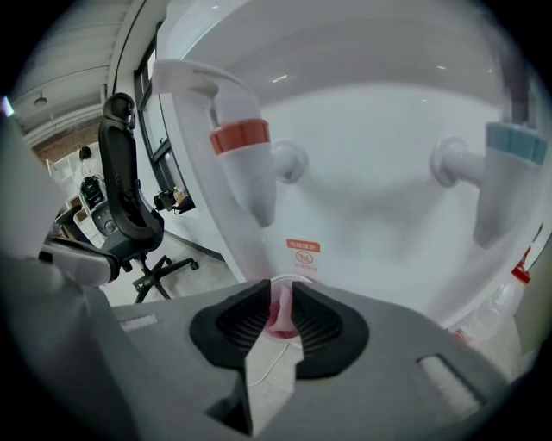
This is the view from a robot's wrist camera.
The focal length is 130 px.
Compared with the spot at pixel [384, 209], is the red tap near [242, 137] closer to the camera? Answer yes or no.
yes

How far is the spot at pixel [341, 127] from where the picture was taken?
It's roughly 6.3 cm from the lens.

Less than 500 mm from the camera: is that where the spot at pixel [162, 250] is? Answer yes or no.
no

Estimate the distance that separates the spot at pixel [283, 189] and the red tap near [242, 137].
They're about 6.4 cm apart.

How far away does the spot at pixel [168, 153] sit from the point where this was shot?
It's roughly 122.9 cm from the lens.

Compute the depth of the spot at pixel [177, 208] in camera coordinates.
I'd say 98.8 cm.

